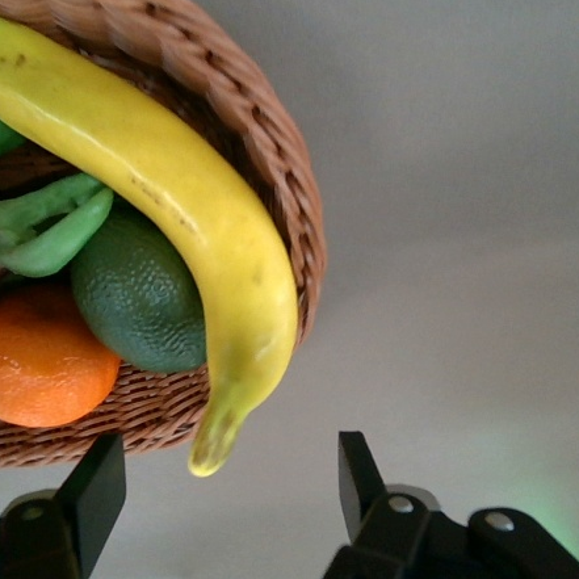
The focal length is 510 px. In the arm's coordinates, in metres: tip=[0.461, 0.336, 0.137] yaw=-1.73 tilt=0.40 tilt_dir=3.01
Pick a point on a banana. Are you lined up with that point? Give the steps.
Banana: pixel (67, 104)
Going straight down, the gripper lands at: (233, 383)
Gap right in the image: about -0.058 m
Gap up in the image: about 0.094 m
Image right, in the arm's axes = (cos(yaw), sin(yaw)) = (cos(-1.73), sin(-1.73)) = (-0.159, -0.987)
Image up, in the arm's axes = (-sin(yaw), cos(yaw)) = (0.987, -0.159)
Move = gap right * image right + gap up * image up = -0.058 * (-0.159, -0.987) + 0.094 * (0.987, -0.159) = (0.102, 0.042) m
Goal = tip + move = (0.461, 0.336) + (0.102, 0.042) = (0.563, 0.378) m
Distance to move = sqrt(0.102^2 + 0.042^2) = 0.110 m
Lined up (within 0.02 m)? 0.110 >= 0.02, so no
